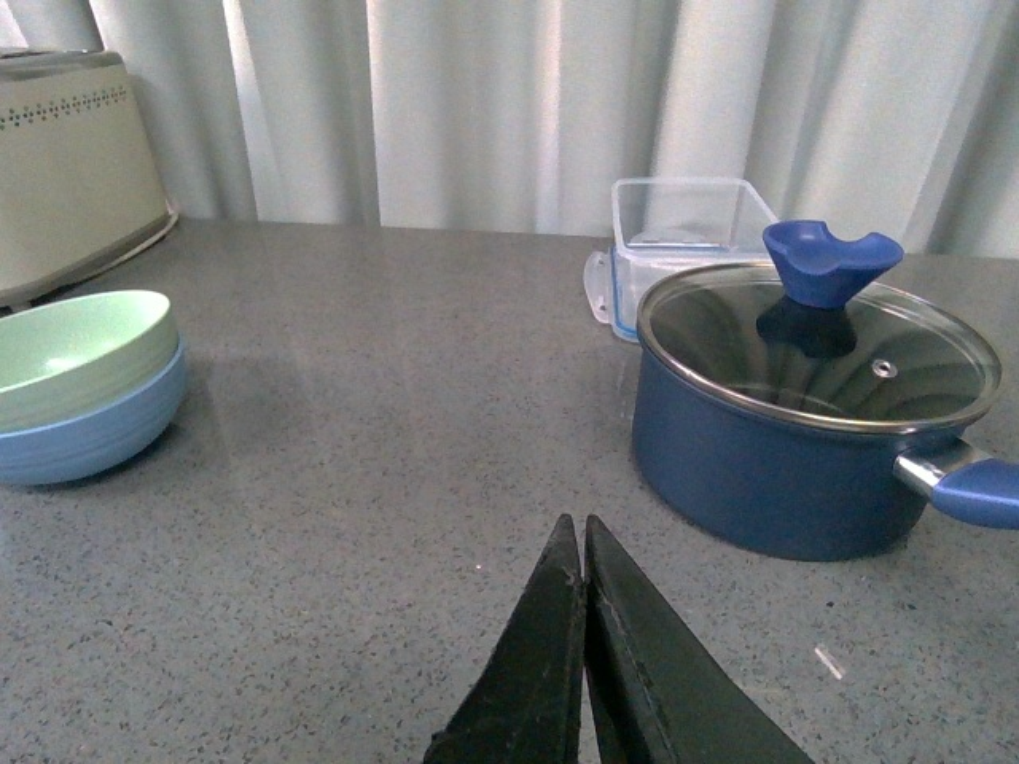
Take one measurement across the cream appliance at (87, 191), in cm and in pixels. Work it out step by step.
Actual span ≈ 21.2 cm
Opposite edges: (87, 53), (87, 277)
Span in the image = 277 - 53 = 224 px
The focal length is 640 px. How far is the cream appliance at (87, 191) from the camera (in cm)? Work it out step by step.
Depth = focal length × actual span / span in the image = 640 × 21.2 / 224 = 60.6 cm
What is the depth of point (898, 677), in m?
0.259
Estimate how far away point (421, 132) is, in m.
0.674
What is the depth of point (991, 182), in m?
0.657
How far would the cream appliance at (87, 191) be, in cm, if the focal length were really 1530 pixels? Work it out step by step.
Depth = focal length × actual span / span in the image = 1530 × 21.2 / 224 = 144.8 cm
